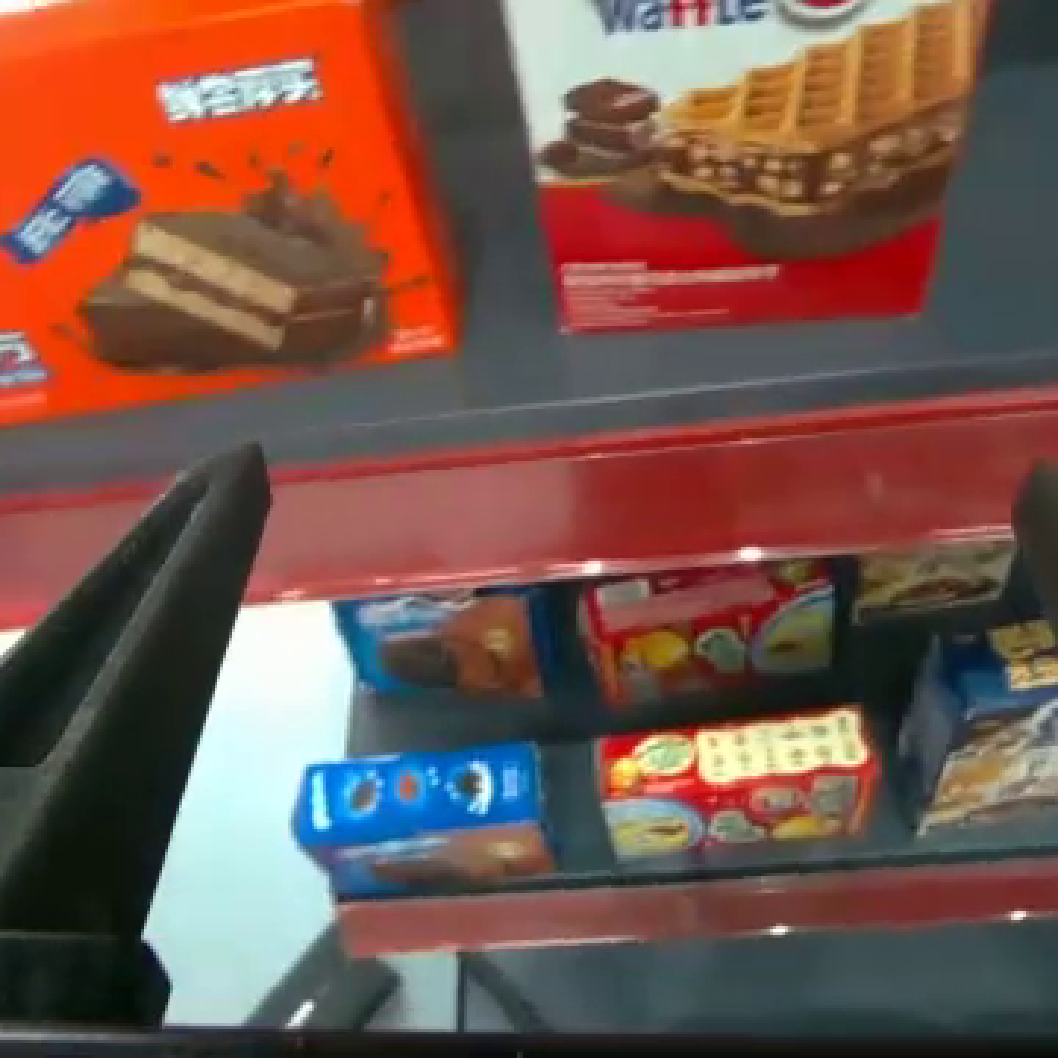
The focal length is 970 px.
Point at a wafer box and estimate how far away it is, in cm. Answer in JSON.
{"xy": [745, 121], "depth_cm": 20.9}
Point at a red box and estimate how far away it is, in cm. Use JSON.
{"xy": [762, 780], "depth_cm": 50.9}
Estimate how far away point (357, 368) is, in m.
0.268
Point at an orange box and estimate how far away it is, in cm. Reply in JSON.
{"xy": [51, 210], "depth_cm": 21.5}
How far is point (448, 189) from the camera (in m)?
0.309
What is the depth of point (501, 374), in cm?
25.9
